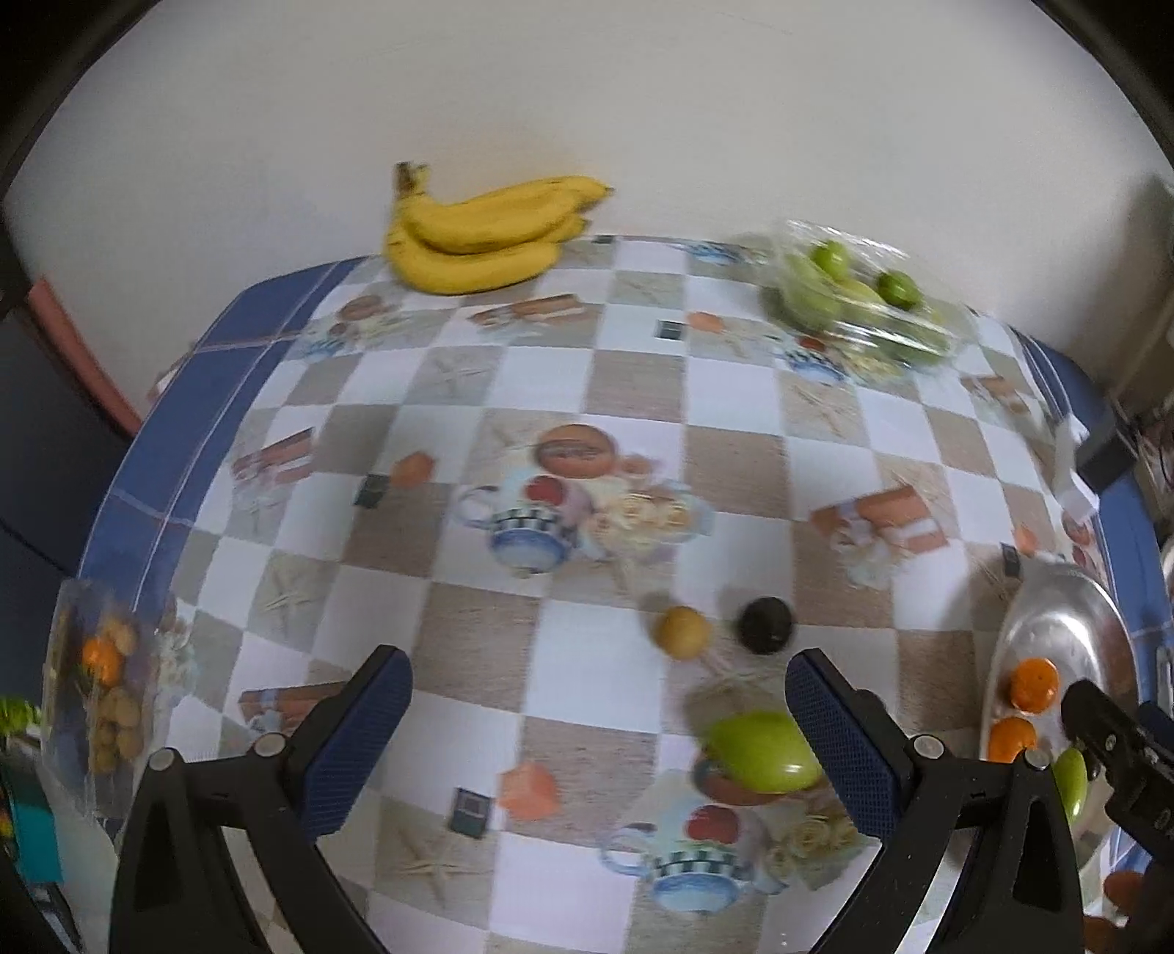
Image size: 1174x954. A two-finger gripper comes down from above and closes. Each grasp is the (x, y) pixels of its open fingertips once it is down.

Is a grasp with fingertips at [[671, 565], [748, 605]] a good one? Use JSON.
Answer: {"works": false, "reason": "misses"}

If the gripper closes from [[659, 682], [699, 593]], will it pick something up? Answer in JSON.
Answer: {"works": true}

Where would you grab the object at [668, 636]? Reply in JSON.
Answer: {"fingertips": [[640, 614], [719, 660]]}

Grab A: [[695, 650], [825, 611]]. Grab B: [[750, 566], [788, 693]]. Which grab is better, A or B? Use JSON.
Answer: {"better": "B", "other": "blocked"}

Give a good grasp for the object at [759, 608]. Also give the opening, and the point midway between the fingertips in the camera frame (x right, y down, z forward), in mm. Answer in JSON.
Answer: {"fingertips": [[733, 591], [792, 667]], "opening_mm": 50, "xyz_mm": [84, 57, 212]}

